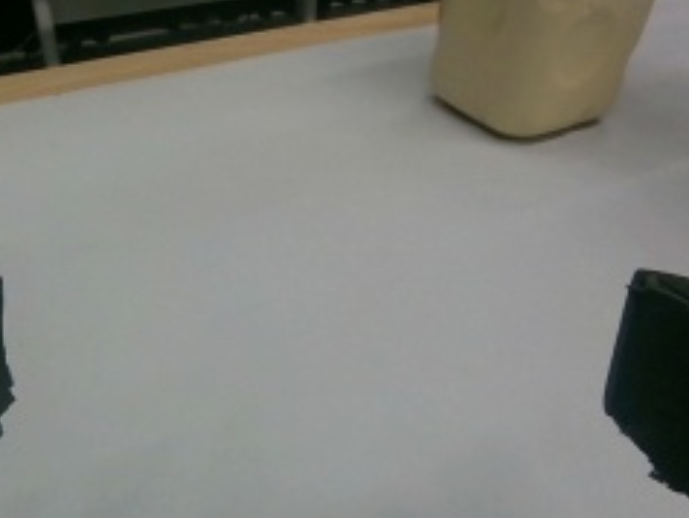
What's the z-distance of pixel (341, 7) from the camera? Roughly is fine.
about 216 cm
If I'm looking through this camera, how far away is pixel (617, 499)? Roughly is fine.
about 19 cm
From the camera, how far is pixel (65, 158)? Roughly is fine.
about 31 cm
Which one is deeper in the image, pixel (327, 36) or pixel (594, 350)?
pixel (327, 36)
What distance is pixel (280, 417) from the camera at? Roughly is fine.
about 20 cm
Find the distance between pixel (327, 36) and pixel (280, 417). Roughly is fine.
about 39 cm
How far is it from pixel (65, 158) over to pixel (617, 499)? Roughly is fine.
about 28 cm
